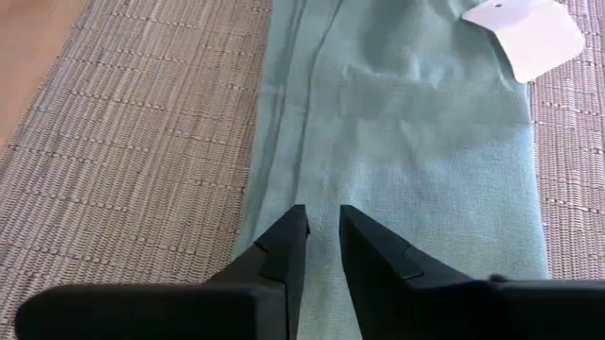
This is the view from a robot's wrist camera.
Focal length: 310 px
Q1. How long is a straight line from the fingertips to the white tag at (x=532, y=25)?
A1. Distance from the claw tips to the white tag at (x=532, y=25) is estimated at 13.9 cm.

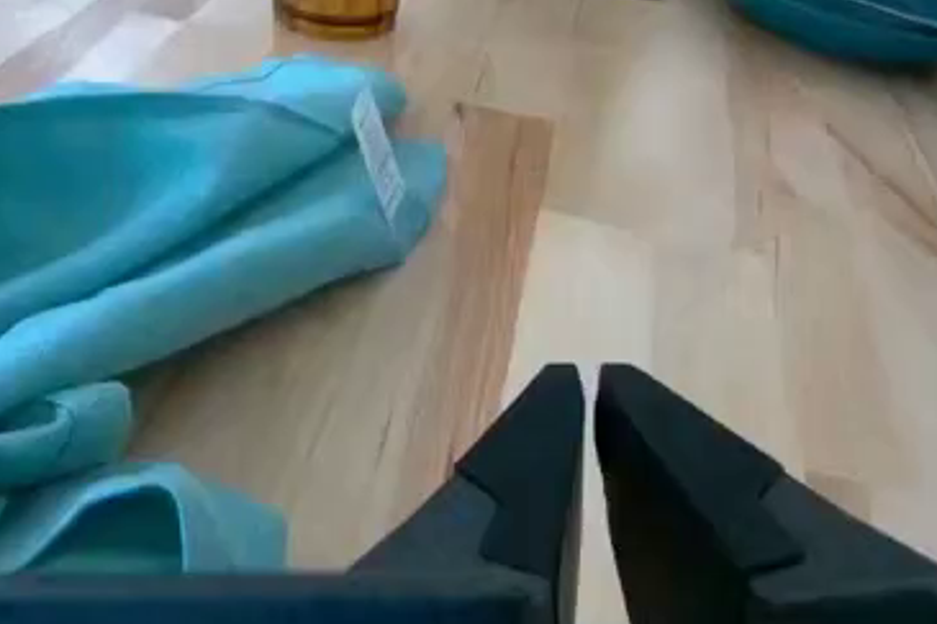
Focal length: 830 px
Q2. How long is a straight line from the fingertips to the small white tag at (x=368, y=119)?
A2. Distance from the claw tips to the small white tag at (x=368, y=119) is estimated at 21.1 cm.

